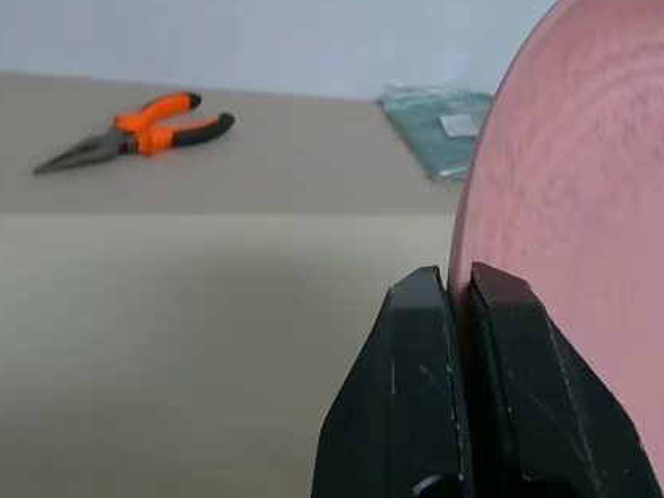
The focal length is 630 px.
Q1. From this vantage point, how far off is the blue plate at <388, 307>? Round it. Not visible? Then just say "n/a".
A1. n/a

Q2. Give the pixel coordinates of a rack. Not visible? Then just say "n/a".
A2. n/a

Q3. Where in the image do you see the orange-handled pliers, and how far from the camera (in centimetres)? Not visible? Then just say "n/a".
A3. <134, 134>, 47 cm

